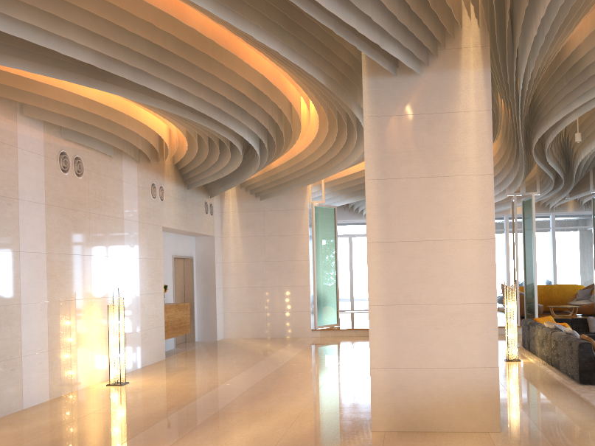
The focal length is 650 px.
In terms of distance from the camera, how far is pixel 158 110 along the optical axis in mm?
9060

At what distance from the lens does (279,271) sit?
16.6m

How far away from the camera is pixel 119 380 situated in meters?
10.2

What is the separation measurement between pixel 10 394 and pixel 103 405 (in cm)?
107

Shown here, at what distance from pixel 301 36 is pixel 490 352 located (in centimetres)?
344

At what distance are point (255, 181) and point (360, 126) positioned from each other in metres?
5.59

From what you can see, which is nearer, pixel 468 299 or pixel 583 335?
pixel 468 299

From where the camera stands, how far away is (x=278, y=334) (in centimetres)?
1653

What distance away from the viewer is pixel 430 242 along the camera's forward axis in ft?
20.9

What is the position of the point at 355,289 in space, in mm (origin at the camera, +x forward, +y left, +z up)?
(23644, -2094, -2417)

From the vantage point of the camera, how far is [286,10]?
561 centimetres

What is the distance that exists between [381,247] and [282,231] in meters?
10.3

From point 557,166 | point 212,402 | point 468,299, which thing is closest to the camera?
point 468,299

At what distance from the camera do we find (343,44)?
21.6 ft

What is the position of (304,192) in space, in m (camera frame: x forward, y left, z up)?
(16.68, -0.17, 0.78)

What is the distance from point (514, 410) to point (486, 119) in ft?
10.5

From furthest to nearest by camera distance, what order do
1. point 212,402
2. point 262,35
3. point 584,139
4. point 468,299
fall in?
point 584,139 → point 212,402 → point 468,299 → point 262,35

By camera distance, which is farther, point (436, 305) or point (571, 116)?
point (571, 116)

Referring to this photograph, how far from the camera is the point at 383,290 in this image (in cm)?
641

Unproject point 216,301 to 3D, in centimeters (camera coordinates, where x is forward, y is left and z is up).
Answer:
(1626, 202, -195)

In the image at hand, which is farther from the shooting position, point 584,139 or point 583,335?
point 584,139

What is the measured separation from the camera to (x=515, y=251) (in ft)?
51.5

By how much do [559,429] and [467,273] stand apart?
177 cm
